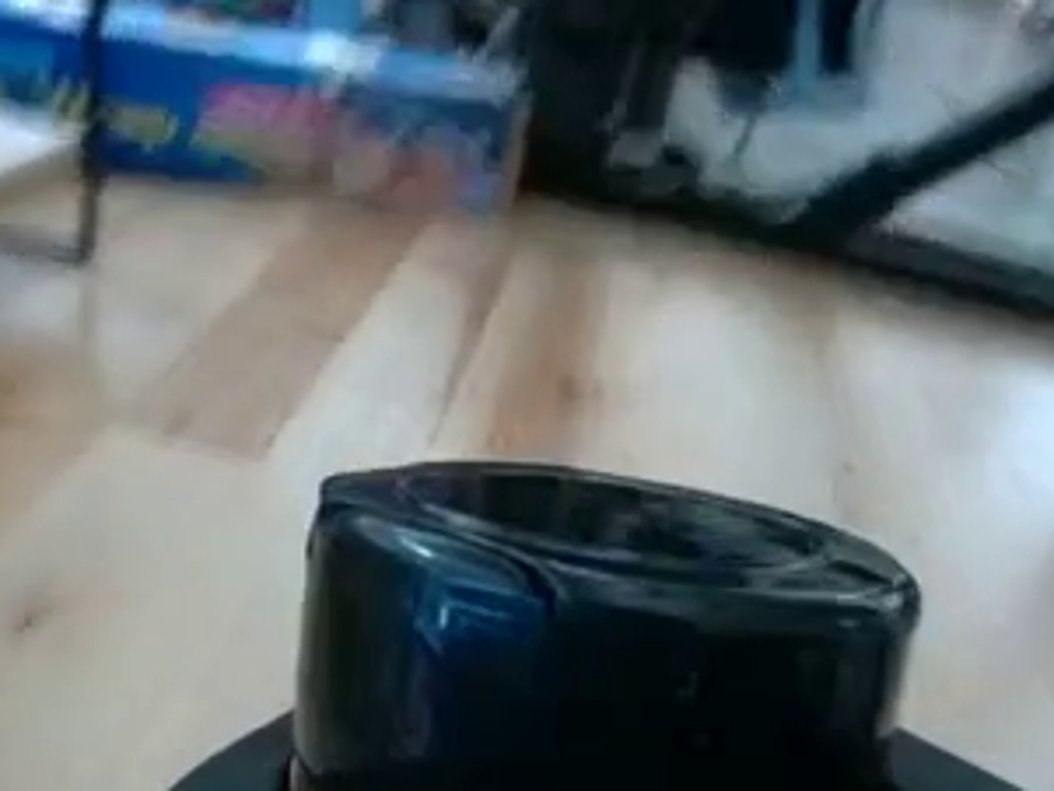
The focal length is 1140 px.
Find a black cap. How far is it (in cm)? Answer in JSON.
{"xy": [604, 666], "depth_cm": 6.6}
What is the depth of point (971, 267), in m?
0.578
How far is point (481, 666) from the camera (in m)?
0.067
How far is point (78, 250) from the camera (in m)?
0.415
